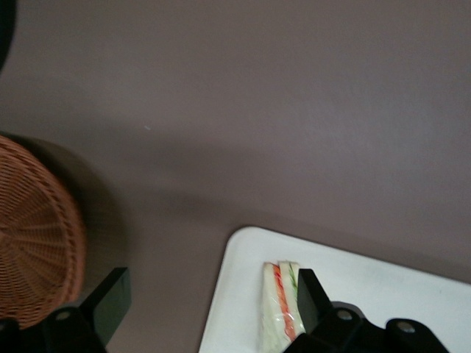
[request] Where in the image can you see a sandwich?
[reply] (281, 306)
[request] What is the fingertip distance to the pale tray at pixel (243, 265)?
[reply] 22.6 centimeters
[request] If the gripper were to line up with the woven basket at pixel (33, 234), would it shift left or right?
[reply] left
